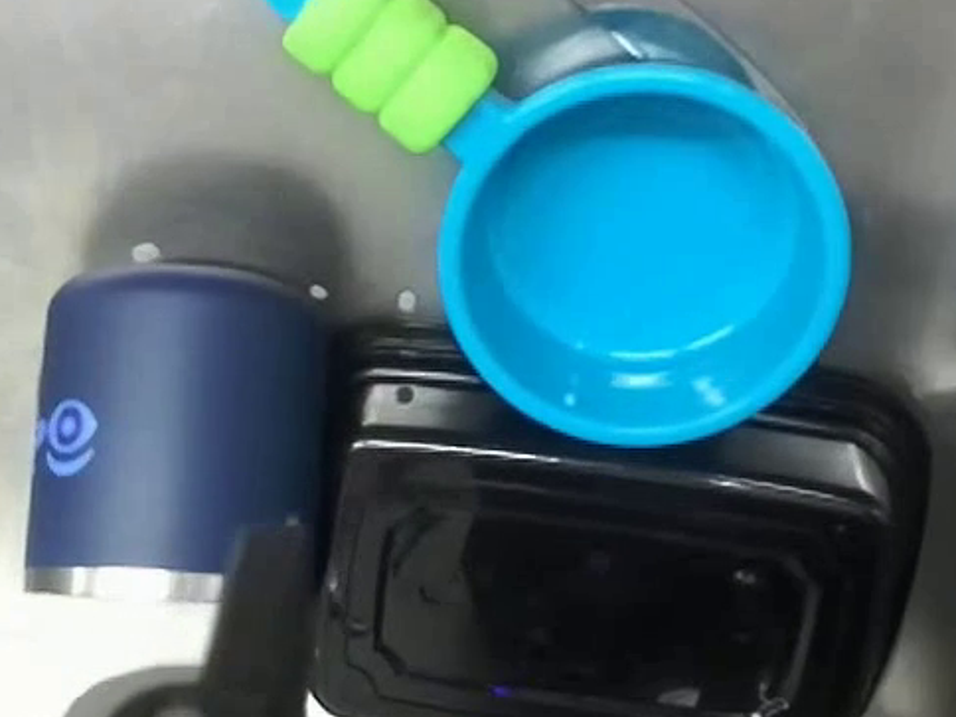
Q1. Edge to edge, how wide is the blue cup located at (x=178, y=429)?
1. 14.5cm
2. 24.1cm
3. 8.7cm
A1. 3.

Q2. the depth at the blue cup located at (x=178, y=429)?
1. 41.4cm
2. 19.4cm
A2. 1.

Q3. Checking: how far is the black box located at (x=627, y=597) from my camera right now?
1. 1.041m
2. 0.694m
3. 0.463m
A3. 3.

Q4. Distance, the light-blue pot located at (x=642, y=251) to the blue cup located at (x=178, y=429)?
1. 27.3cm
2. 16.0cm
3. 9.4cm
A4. 2.

